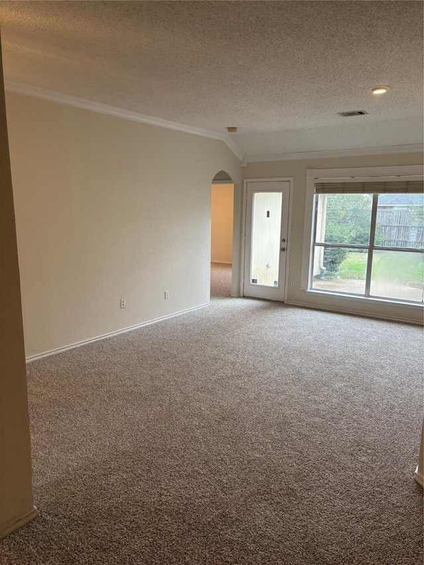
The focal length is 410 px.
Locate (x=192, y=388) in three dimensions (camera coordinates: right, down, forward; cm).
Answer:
(-16, 89, 341)

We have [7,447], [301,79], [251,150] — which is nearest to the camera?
[7,447]

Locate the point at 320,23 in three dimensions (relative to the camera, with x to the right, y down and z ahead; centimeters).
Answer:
(59, -141, 220)

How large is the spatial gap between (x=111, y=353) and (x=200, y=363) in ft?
3.10

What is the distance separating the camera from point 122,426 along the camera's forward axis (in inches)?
112

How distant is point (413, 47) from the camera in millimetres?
2516

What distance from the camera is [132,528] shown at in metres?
1.93

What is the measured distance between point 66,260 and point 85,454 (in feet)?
6.99

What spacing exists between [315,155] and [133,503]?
16.9ft

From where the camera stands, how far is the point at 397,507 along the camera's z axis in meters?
2.11

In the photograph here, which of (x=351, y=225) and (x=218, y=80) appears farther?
(x=351, y=225)

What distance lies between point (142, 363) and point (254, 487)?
1933mm

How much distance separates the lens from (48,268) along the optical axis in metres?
3.93

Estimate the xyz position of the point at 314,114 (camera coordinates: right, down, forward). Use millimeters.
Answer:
(1108, -1815, 4398)

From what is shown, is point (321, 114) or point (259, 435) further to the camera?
point (321, 114)

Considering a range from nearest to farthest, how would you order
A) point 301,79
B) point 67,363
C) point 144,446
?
point 144,446, point 301,79, point 67,363

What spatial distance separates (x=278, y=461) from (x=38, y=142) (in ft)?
10.9

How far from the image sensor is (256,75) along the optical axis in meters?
3.07

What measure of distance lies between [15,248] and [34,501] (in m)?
1.32

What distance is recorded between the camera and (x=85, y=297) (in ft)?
14.2

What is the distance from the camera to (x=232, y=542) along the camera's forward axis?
1.87 metres

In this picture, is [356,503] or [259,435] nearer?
[356,503]

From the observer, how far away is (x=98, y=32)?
241cm
